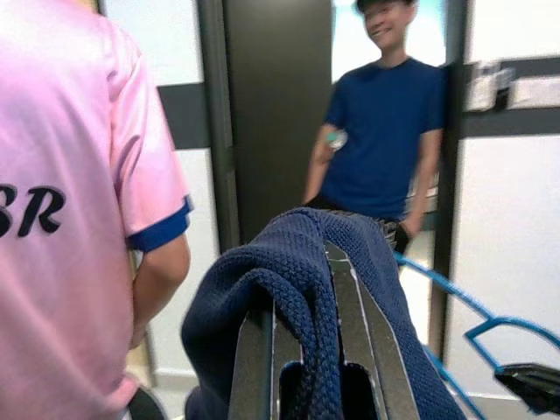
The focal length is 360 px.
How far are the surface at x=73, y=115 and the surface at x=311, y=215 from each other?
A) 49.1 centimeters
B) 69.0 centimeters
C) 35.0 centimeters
C
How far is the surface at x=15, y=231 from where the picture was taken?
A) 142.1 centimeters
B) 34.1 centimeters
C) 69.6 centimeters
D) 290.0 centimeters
B
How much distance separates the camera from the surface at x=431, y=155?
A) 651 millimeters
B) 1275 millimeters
B
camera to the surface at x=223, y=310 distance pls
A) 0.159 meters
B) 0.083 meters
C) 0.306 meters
B
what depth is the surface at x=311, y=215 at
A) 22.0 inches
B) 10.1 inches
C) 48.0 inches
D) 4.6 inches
D
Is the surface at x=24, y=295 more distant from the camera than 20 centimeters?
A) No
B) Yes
B
